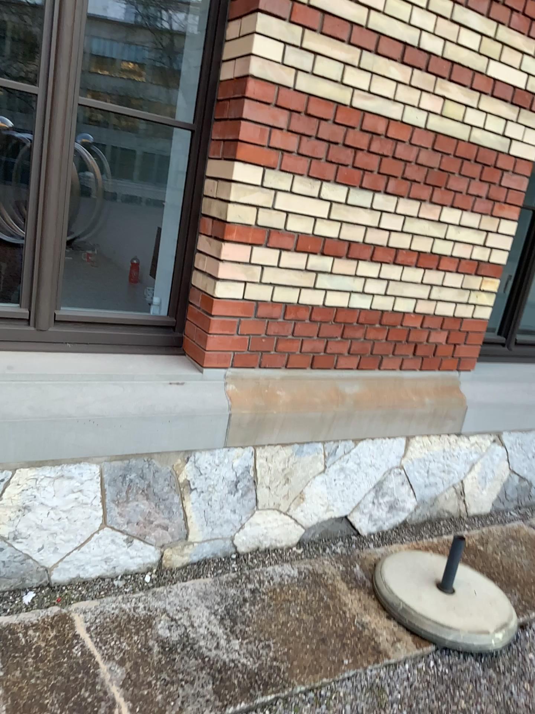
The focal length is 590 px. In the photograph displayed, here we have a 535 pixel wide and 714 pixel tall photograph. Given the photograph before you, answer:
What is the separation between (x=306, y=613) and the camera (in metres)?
2.30

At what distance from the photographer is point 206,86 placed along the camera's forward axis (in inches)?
87.7

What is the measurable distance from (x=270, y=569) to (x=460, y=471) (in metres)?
1.23

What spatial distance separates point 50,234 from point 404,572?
2034 millimetres

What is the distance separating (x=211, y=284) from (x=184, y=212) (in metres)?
0.34

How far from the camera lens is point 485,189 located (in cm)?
274

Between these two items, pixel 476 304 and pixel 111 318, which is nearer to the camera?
pixel 111 318

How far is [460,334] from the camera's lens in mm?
2979

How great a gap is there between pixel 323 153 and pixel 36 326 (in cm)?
126

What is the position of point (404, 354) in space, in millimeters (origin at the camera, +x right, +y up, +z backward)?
(654, -24, -2812)

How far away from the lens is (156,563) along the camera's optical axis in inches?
93.5

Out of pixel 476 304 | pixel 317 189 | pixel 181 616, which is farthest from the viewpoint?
pixel 476 304

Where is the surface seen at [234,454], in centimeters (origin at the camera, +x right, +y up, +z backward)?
(-13, -43, -240)

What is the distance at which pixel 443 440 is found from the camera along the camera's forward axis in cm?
303

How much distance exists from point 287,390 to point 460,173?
1.24 m

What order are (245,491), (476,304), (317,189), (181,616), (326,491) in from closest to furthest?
(181,616) → (317,189) → (245,491) → (326,491) → (476,304)

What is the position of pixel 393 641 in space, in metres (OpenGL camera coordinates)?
(0.48, -1.12, -2.26)

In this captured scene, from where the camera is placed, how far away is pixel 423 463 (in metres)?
3.01

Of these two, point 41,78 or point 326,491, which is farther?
point 326,491

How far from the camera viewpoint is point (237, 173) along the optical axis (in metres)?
2.17

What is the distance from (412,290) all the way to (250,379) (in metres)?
0.88

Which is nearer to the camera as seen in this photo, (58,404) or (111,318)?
(58,404)

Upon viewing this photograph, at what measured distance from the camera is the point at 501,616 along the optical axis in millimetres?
2398
